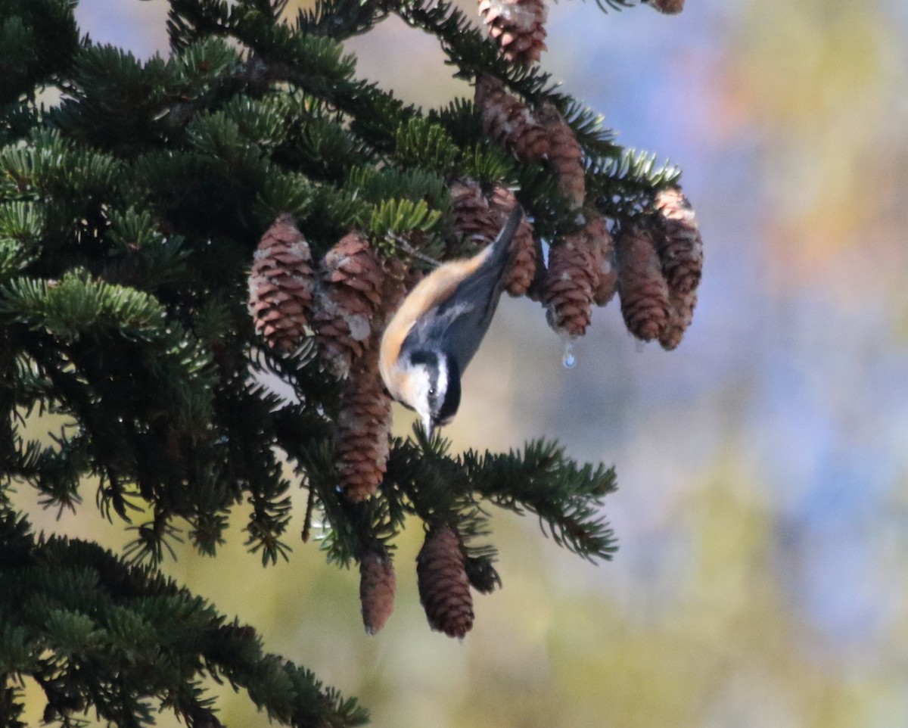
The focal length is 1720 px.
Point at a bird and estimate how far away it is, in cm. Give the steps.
Pixel: (444, 328)
Opposite edges: (404, 405), (517, 205)
Span in pixels = sqrt((517 - 404)^2 + (405 - 205)^2) = 230 px
Physical span ≈ 10.0 cm
Distance from the camera = focal length * physical span / span in pixels = 1720 * 10.0 / 230 = 74.8 cm
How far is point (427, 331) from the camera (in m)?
0.755
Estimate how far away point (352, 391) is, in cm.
66.3
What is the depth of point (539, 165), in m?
0.696
